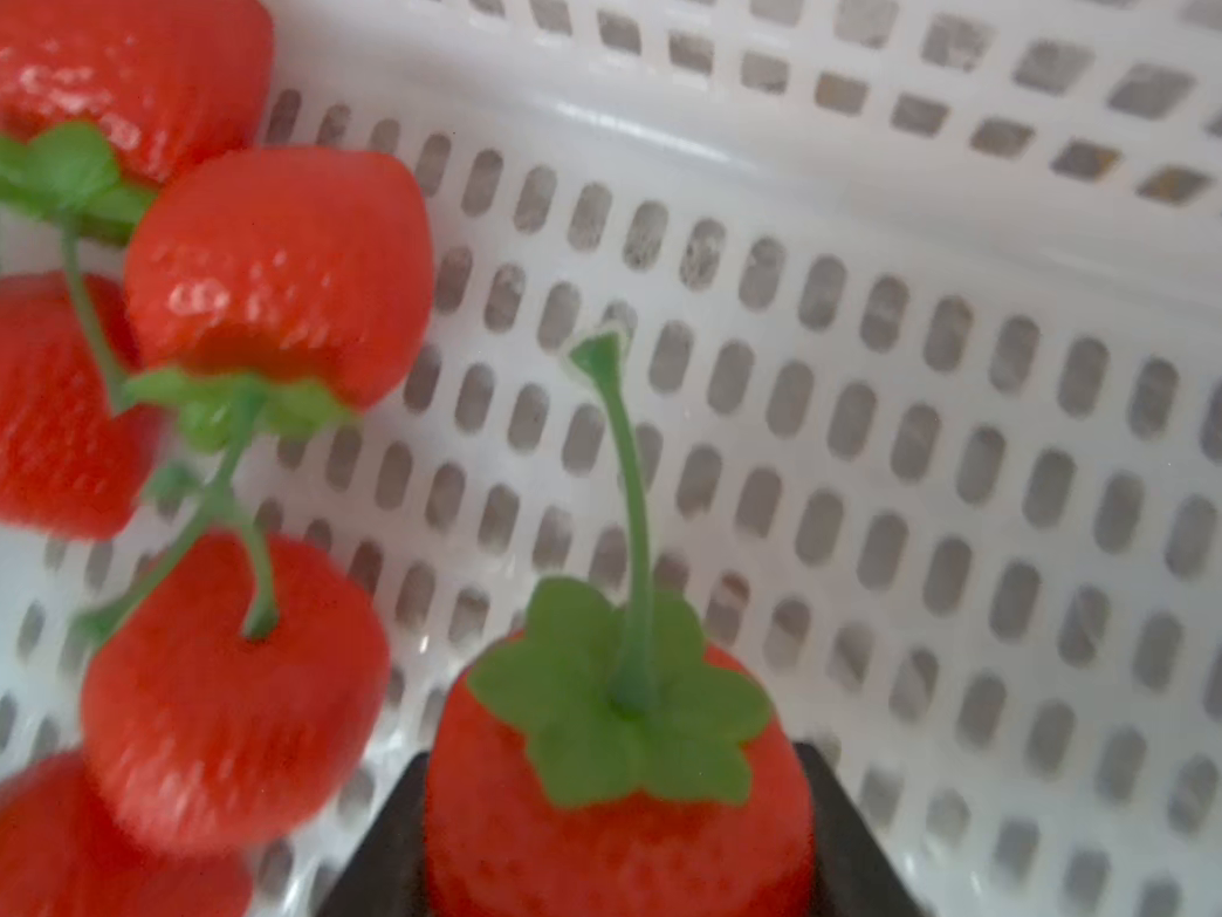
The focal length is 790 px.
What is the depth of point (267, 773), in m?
0.10
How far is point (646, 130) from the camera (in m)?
0.12
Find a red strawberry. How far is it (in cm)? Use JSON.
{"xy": [222, 724], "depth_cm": 9.9}
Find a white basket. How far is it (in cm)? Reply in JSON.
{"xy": [1127, 75], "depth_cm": 8.7}
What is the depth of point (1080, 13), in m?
0.08
